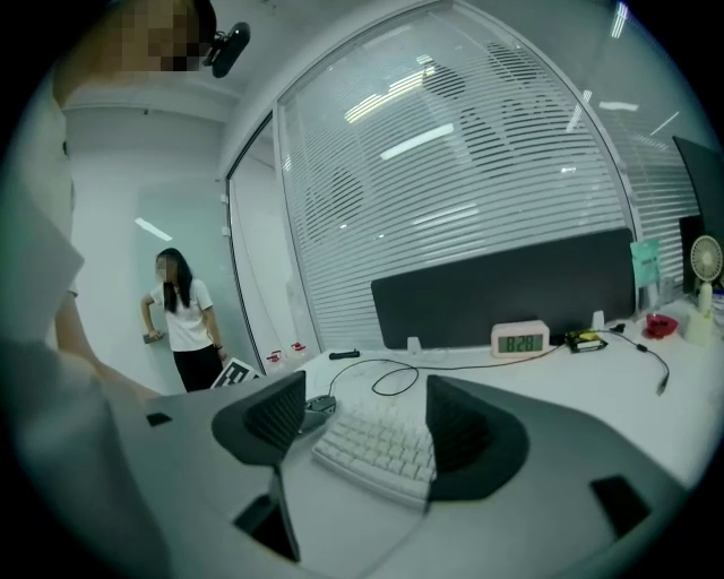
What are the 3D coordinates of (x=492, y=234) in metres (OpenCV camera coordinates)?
(0.358, -0.153, 0.397)

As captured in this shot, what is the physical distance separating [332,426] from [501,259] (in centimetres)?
52.3

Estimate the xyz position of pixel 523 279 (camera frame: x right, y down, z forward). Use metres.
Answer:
(0.383, -0.023, 0.322)

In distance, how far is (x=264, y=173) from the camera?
1700 mm

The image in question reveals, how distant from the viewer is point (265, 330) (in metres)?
1.621

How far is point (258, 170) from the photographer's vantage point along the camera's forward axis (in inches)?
64.32

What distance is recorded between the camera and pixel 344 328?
2.293 feet

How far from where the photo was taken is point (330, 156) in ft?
2.051

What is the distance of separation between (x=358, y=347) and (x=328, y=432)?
0.420 m

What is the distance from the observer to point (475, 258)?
376mm

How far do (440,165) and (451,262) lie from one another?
31.9cm

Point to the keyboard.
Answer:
(378,451)

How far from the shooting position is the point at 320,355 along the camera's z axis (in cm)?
67.1

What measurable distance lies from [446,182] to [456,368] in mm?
523

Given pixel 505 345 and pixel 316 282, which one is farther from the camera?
pixel 316 282

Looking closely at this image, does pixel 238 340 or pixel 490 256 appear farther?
pixel 238 340

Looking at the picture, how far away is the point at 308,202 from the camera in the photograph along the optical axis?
71.5cm

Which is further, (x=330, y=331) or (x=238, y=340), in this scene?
(x=238, y=340)
